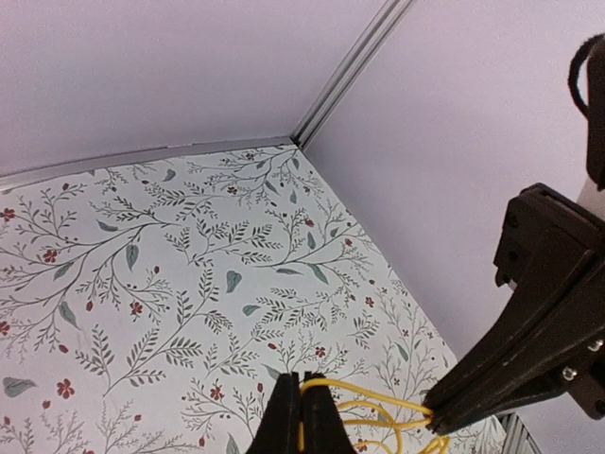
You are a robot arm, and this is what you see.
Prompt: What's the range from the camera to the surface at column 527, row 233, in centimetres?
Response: Around 11.4 centimetres

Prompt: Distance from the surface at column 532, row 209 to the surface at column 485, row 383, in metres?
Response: Around 0.074 metres

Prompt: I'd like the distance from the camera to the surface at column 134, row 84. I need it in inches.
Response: Around 12.8 inches

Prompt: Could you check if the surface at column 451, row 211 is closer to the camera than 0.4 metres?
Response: No

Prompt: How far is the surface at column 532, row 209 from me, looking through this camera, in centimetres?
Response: Around 10.8 centimetres

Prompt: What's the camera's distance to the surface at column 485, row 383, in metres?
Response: Around 0.076 metres

